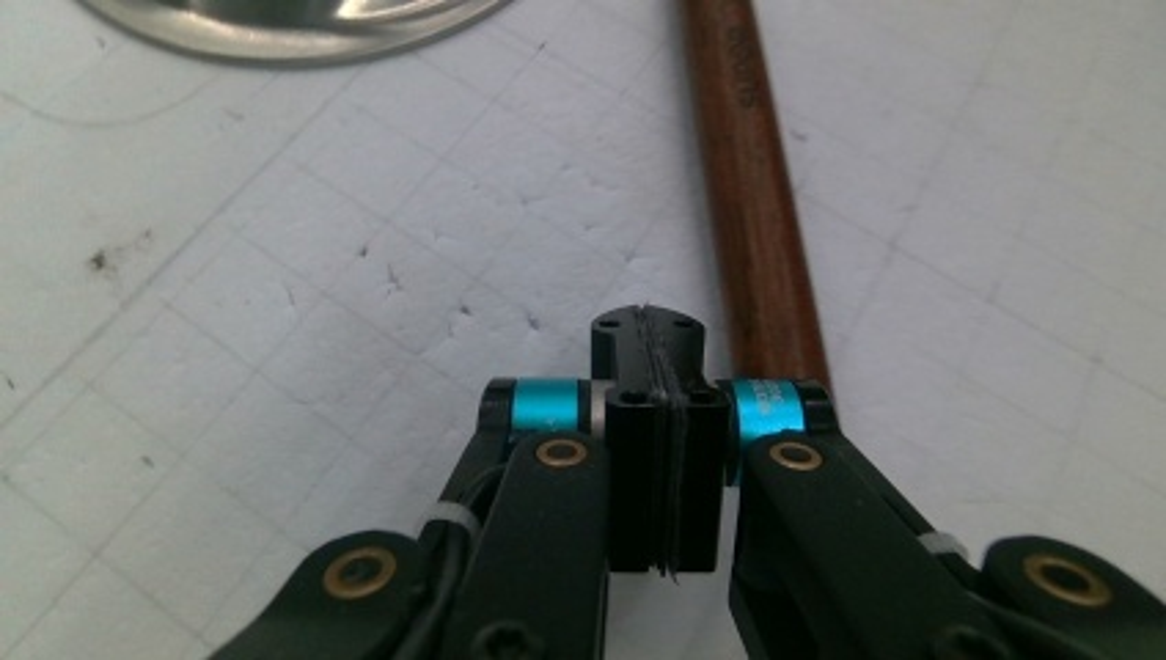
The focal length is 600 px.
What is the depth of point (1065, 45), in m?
0.16
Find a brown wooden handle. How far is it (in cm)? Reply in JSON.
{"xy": [774, 336], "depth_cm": 11.1}
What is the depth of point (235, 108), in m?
0.14
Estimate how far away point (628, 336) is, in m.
0.09
